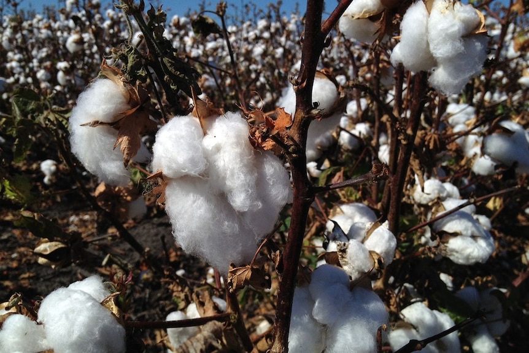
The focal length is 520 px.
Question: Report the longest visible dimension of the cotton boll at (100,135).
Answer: 7.6 centimetres

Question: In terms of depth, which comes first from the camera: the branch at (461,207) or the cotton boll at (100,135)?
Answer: The cotton boll

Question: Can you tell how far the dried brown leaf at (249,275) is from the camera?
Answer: 35.8 centimetres

